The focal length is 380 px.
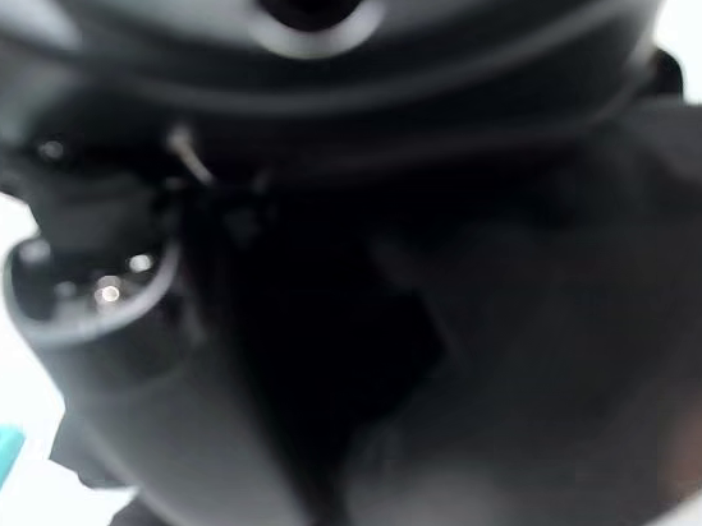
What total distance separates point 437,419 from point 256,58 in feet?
0.232

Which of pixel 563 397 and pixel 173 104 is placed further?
pixel 563 397

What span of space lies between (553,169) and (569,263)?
0.020 meters

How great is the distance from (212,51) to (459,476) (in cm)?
8.4

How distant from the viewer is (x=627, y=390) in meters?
0.078

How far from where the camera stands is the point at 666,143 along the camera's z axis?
3.43 inches

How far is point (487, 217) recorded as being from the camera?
8.6 cm

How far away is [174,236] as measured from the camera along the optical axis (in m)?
0.057

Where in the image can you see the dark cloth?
(585, 351)

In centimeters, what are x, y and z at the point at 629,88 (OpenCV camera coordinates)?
(4.6, -2.9, 6.9)

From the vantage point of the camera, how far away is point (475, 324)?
0.081 m

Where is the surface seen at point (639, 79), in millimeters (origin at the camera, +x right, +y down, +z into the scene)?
(52, -33, 75)

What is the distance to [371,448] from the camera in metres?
0.078

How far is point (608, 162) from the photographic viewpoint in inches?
3.51

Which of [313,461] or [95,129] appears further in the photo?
[313,461]

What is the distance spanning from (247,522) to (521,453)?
0.183 ft

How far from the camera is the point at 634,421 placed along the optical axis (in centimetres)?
7.7
